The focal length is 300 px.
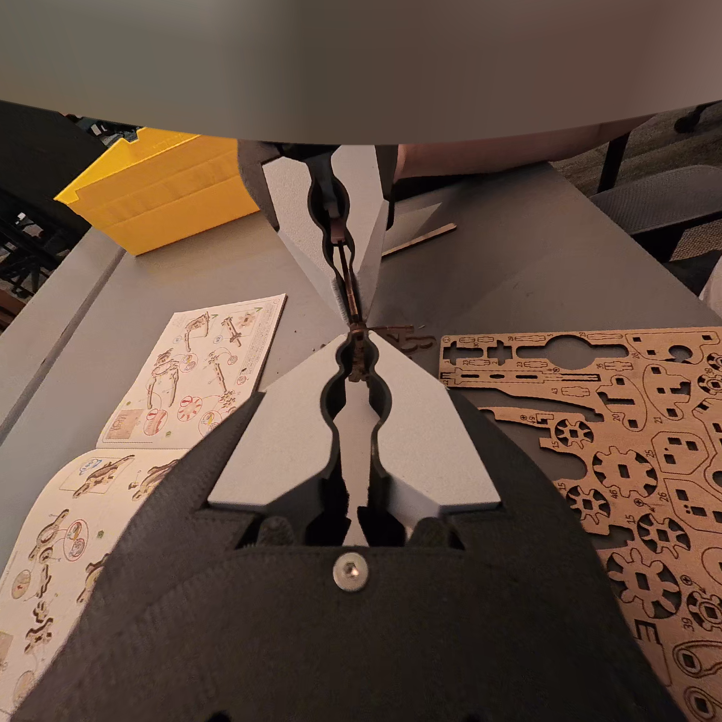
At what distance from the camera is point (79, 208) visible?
1.304 ft

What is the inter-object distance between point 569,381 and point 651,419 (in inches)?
1.45

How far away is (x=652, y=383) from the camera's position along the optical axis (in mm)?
156

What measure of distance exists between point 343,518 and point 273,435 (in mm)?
108

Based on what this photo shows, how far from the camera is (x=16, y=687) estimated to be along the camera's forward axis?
0.163m

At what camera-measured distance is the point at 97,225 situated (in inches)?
16.52

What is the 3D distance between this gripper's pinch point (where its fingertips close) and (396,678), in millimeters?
126

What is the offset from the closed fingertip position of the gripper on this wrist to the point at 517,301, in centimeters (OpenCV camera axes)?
(11.0, -2.7, 5.9)

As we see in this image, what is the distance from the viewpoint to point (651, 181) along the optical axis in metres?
0.377

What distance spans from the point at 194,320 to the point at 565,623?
352 millimetres

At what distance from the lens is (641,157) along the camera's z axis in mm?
1298

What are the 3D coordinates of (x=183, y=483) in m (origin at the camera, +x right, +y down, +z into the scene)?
(-0.040, 0.028, 0.069)

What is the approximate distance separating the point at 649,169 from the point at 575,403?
1726 mm

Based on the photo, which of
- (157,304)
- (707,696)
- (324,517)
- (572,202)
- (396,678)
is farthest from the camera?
(157,304)

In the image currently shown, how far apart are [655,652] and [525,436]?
0.278ft

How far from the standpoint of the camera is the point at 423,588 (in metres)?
0.048

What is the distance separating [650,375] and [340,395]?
0.548ft

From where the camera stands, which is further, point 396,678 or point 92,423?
point 92,423

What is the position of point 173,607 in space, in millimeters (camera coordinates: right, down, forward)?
(-29, 38, 46)

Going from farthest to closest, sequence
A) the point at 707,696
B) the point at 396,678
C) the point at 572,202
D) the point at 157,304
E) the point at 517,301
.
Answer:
1. the point at 157,304
2. the point at 572,202
3. the point at 517,301
4. the point at 707,696
5. the point at 396,678

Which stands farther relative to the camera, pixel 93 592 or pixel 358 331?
pixel 358 331

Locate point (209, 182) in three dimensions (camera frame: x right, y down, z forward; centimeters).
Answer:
(-19.3, -22.7, 38.6)

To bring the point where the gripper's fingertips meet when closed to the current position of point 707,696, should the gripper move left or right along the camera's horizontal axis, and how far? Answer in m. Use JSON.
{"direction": "right", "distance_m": 0.114}

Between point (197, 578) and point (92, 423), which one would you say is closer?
point (197, 578)

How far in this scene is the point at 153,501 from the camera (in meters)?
0.065

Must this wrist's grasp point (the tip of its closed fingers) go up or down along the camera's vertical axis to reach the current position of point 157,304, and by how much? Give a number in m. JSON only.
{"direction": "up", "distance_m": 0.053}

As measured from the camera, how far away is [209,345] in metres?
0.288
